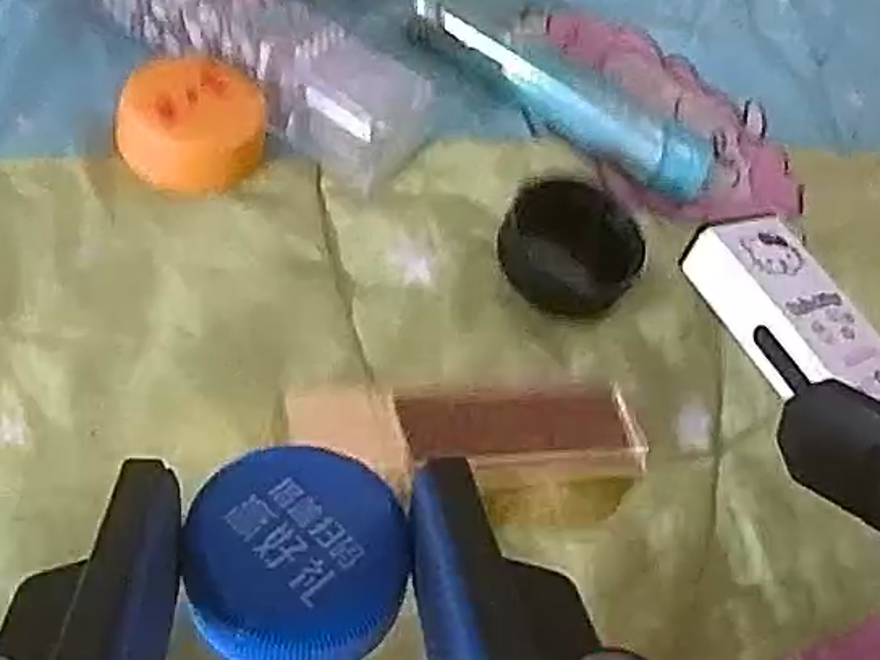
Compared to 5.8 cm, is the orange cap located at (190, 118) wider?
no
depth from camera for the blue bottle cap located at (296, 542)
Give it in centimeters.
11.4 cm
How far do you reckon the blue bottle cap located at (296, 542) is from the orange cap located at (190, 118)? Give it in centimeters.
10.0 cm
Camera distance of the orange cap located at (190, 118)? Give it in centimeters.
19.2 cm
